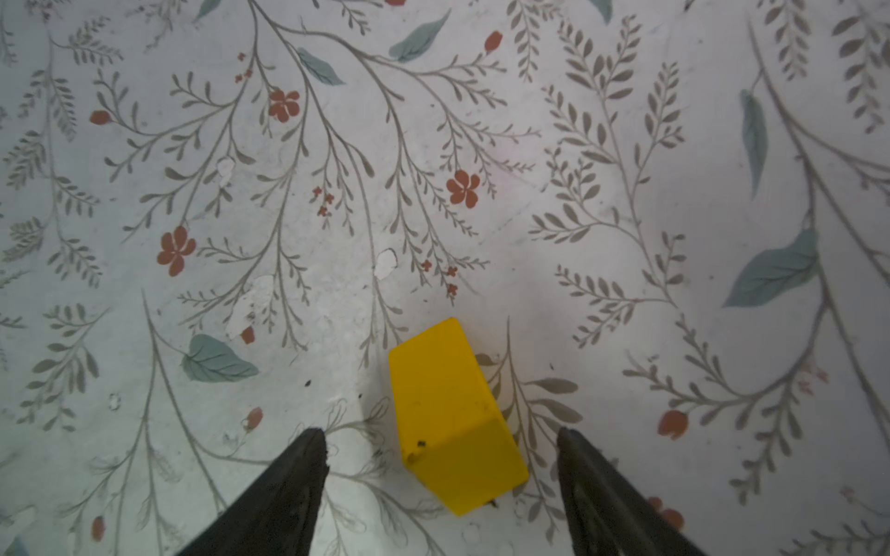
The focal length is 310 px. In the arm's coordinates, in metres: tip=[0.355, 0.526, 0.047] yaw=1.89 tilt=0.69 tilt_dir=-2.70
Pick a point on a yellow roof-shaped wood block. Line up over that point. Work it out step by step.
Yellow roof-shaped wood block: pixel (461, 454)
Going straight down, the gripper lands at: (438, 447)
Gap right in the image ≈ 0.007 m
Gap up in the image ≈ 0.000 m
Image right, in the arm's axes = (cos(yaw), sin(yaw)) = (cos(1.89), sin(1.89)) = (-0.314, 0.949)
Image up, in the arm's axes = (-sin(yaw), cos(yaw)) = (-0.949, -0.314)
Move = gap right * image right + gap up * image up = 0.007 * (-0.314, 0.949) + 0.000 * (-0.949, -0.314) = (-0.002, 0.007) m
Goal = tip + move = (0.355, 0.526) + (-0.002, 0.007) = (0.353, 0.533) m
Length of the move = sqrt((-0.002)^2 + 0.007^2) = 0.007 m
Already lined up (within 0.02 m)? 0.007 < 0.02, so yes
